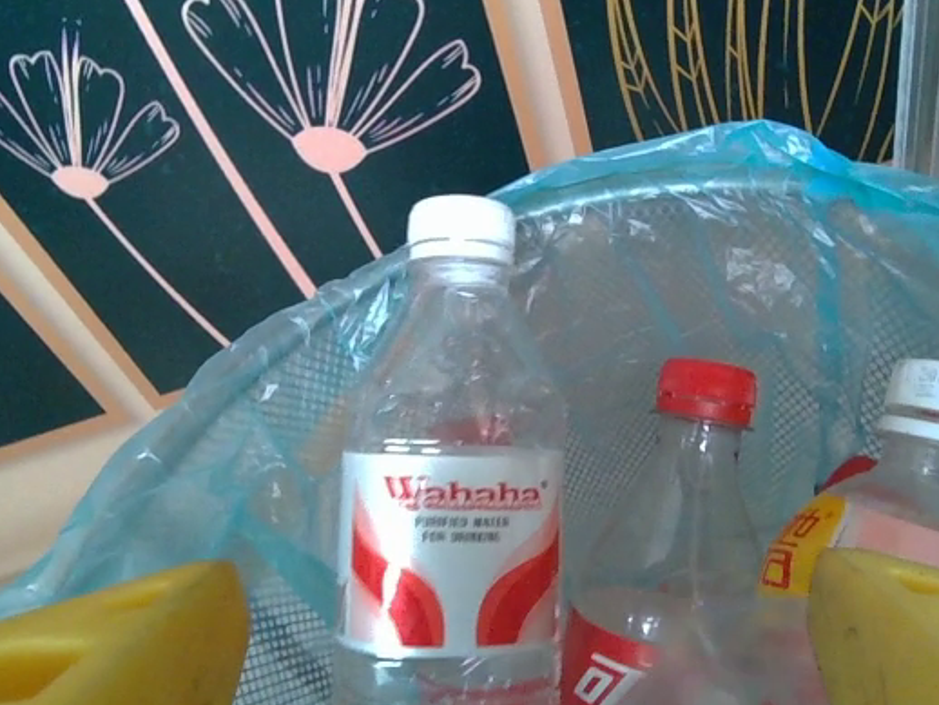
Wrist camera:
Operator: In the camera's view, which way would the red-capped bottle at 675,553 need to slide to line up with the white-capped bottle at 454,459: left or right?
Robot: left
Operator: If the white-capped bottle at 454,459 is handed over to where the red-capped bottle at 675,553 sits, which way does it travel in the image, left or right?
Robot: right
Operator: Which edge of the photo, left or right, is the light-blue bag at 744,245 farther from?
Robot: left
Operator: Which side of the image centre has room free of the light-blue bag at 744,245, left or right?
Robot: left
